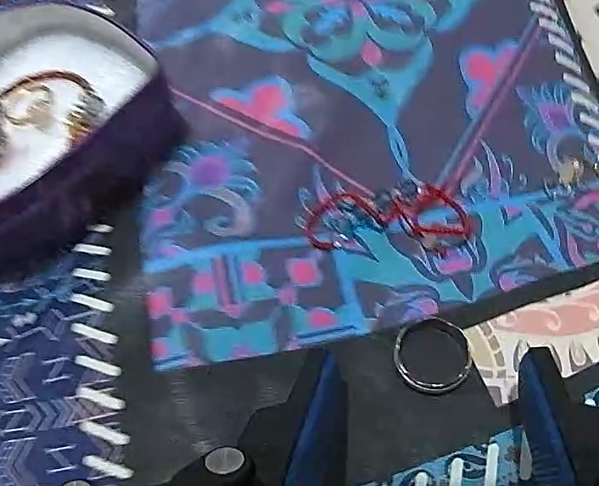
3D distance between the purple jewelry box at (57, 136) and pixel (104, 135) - 2.4 centimeters.
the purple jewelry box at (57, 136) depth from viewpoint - 16.2 centimeters.
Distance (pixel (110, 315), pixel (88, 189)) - 4.2 centimeters.
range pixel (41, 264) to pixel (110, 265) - 2.9 centimeters.
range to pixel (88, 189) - 16.1 centimeters.
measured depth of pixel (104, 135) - 15.3 centimeters.
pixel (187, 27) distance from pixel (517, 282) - 16.4 centimeters.
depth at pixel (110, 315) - 14.9 centimeters.
